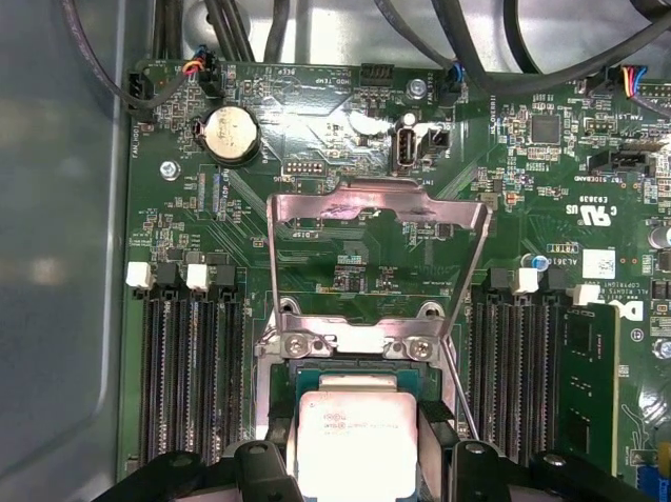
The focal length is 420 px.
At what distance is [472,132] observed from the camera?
0.166 metres

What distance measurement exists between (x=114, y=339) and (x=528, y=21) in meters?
0.217

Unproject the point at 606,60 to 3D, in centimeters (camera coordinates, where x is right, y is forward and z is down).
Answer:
(10.3, 15.8, -7.3)

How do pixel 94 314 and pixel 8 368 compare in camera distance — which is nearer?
pixel 8 368

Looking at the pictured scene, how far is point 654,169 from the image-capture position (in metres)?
0.166

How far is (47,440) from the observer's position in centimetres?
12.3

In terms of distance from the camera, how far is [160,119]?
16.4 cm

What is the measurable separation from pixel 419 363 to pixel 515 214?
70mm

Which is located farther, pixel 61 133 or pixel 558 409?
pixel 558 409

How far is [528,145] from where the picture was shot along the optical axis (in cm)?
16.7

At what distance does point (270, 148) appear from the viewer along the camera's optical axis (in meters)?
0.164

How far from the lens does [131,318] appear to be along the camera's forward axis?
0.159m

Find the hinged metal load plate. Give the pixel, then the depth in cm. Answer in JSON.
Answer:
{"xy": [377, 199], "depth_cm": 16.2}

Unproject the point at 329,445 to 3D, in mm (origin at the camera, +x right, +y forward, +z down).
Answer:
(-2, 143, 68)

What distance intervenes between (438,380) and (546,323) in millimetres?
47

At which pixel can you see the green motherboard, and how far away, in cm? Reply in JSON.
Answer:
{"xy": [347, 262], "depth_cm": 16.3}

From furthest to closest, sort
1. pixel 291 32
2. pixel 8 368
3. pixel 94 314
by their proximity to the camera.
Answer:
pixel 291 32 > pixel 94 314 > pixel 8 368

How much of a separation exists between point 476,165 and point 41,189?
0.149m

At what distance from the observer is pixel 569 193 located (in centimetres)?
16.6
